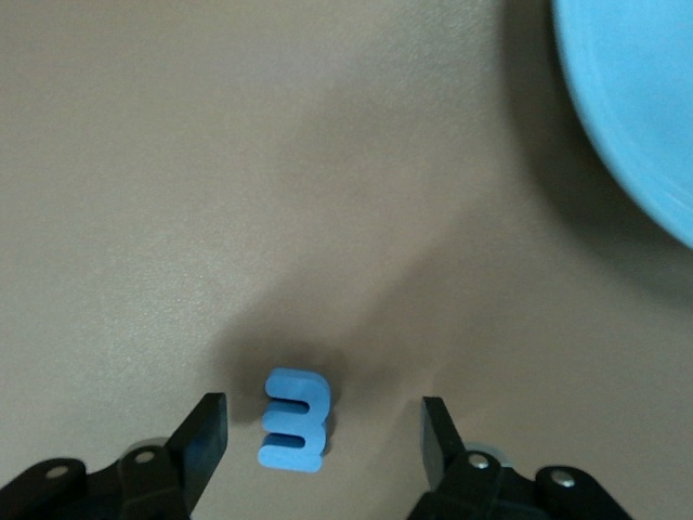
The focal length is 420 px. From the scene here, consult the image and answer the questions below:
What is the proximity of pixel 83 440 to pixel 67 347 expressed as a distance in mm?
38

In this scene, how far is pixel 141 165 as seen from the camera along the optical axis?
14.8 centimetres

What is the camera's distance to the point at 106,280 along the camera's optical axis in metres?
0.15

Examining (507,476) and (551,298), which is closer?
(507,476)

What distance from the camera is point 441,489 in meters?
0.10

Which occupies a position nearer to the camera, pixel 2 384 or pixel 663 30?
pixel 663 30

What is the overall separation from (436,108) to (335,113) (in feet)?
0.11

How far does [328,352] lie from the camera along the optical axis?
6.17 inches

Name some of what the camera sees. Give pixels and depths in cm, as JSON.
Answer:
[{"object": "blue letter", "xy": [295, 420], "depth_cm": 15.2}]

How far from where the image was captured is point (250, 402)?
16.0 cm

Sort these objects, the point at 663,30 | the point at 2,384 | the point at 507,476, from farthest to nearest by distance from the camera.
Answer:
the point at 2,384, the point at 663,30, the point at 507,476

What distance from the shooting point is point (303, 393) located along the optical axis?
151 mm

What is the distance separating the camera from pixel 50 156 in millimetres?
148

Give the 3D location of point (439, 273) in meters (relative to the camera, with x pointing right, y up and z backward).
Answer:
(0.032, -0.003, -0.152)

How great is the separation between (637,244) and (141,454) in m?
0.17

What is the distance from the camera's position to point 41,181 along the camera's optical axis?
0.490 feet

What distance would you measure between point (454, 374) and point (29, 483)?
0.424ft

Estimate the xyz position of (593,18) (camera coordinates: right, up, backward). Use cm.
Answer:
(7.6, 7.6, -12.9)
